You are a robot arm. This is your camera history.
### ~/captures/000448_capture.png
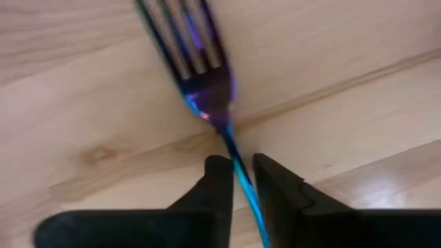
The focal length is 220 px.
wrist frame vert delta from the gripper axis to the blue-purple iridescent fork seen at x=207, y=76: up: 0.044 metres
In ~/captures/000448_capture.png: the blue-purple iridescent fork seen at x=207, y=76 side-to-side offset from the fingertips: left: 0.016 metres
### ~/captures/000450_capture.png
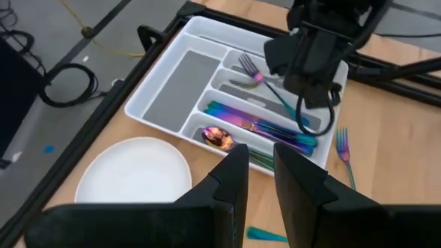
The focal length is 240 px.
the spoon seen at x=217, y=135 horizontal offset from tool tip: left: 0.059 metres
